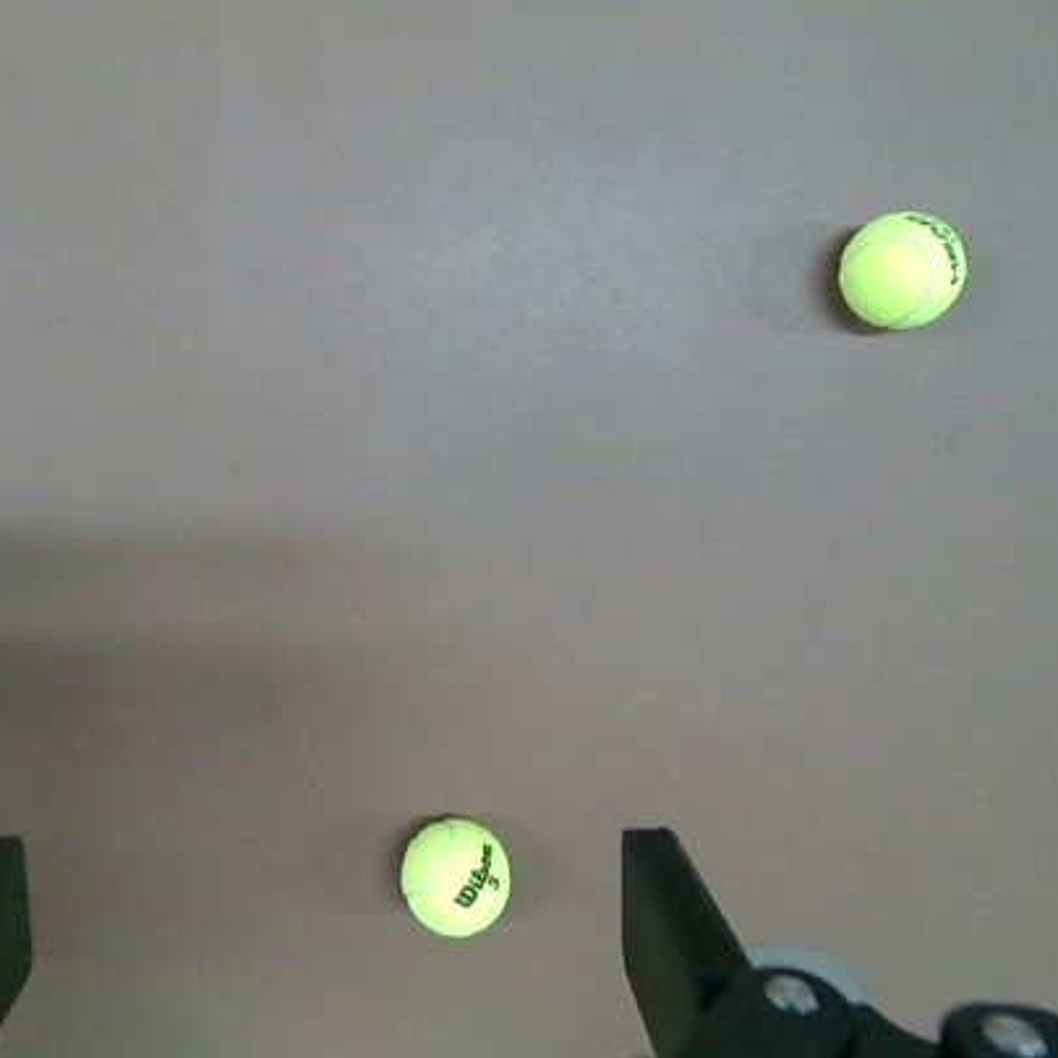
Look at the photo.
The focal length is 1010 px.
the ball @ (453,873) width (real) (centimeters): 6.8
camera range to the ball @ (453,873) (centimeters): 61.1
